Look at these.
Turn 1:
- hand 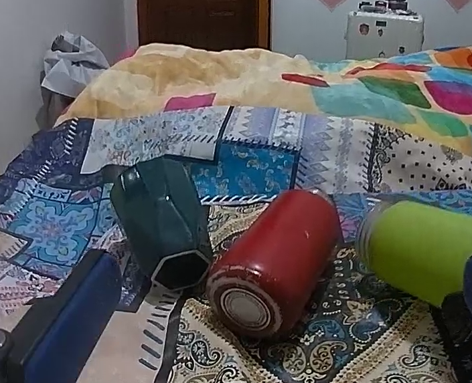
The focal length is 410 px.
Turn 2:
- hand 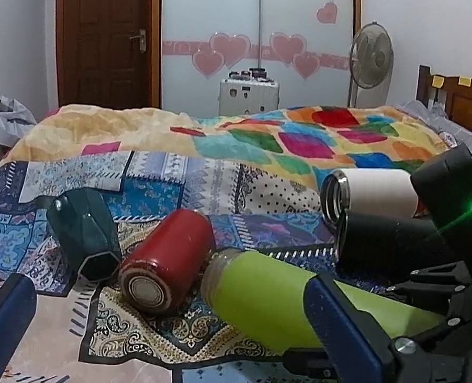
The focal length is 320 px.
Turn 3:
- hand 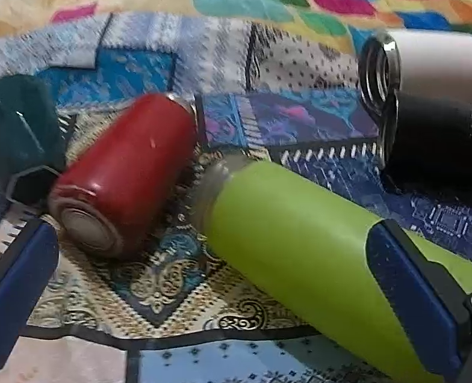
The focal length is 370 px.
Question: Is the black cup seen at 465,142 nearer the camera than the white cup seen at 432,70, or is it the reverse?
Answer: black cup

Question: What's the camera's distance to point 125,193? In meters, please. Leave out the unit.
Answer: 0.188

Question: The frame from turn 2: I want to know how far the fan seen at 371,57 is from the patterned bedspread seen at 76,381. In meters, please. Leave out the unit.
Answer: 2.035

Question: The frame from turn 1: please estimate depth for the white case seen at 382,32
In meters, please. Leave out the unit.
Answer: 1.632

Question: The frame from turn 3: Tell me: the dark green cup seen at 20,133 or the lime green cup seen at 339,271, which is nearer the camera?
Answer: lime green cup

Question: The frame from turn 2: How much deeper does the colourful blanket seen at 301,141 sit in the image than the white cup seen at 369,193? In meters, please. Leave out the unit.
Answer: 0.527

